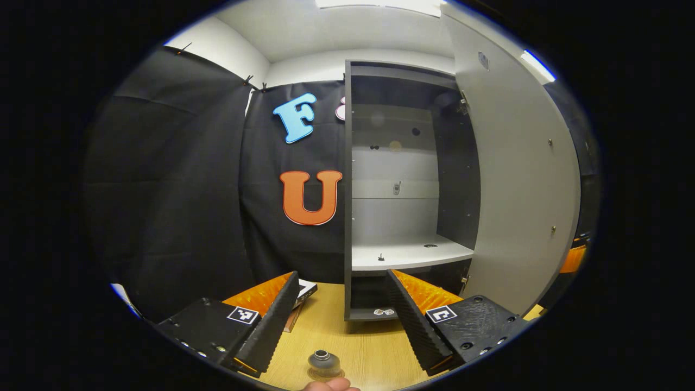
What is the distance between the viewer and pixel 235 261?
38.0 cm

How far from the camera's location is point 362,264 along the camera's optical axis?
0.599 feet

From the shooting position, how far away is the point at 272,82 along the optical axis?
0.423 m

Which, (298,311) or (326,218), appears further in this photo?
(326,218)

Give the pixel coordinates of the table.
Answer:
(369,347)

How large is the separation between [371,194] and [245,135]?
0.406 m

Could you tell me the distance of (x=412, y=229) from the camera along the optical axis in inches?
12.22

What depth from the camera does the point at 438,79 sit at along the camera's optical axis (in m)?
0.179

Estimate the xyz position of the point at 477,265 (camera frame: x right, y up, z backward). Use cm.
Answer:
(17.4, -10.3, -16.4)

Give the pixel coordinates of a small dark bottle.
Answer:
[321,361]

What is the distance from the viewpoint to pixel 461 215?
226 millimetres

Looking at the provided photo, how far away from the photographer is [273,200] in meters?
0.412

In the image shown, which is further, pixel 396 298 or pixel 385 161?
pixel 385 161

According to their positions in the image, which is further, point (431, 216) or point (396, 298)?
point (431, 216)

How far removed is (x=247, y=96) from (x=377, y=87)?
1.356ft

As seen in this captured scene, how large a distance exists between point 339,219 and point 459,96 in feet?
1.222

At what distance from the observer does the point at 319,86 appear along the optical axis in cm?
42.0

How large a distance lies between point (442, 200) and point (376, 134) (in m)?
0.190

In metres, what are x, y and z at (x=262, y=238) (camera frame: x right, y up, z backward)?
(-0.225, -0.126, -0.418)

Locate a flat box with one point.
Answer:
[303, 293]

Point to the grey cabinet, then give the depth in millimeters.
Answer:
[402, 179], 309 millimeters
